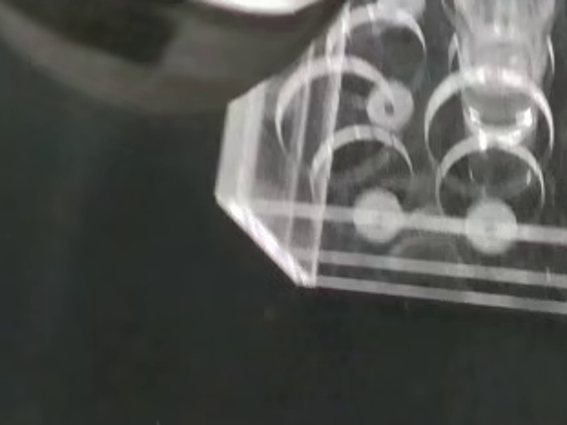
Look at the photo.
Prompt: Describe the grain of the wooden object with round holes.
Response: The object with round holes is see-through, not wooden.

Prompt: From this vantage point, how far off is the rack at pixel (556, 186)? [cm]
Response: Around 23.5cm.

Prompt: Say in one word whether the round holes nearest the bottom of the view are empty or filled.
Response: Empty

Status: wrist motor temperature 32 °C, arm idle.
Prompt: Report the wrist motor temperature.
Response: 32 °C

Prompt: Compute the depth of pixel (498, 165) in camera coordinates. [cm]
Response: It's about 23.8cm away.

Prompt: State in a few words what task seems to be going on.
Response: Handling a tube rack

Prompt: Camera distance of pixel (536, 152)? [cm]
Response: 23.7cm.

